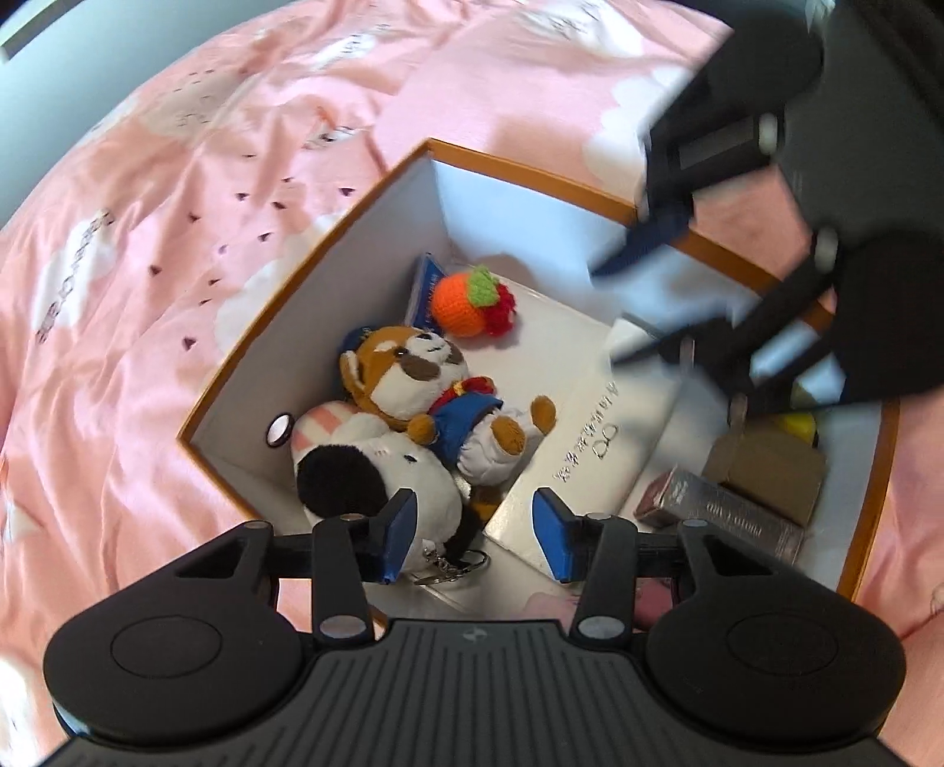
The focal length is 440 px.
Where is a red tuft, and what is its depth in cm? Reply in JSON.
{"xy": [500, 318], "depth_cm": 26.9}
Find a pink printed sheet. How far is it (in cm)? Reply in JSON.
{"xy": [159, 238], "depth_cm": 33.5}
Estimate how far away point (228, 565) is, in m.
0.079
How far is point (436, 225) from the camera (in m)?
0.273
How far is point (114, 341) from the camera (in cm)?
30.7
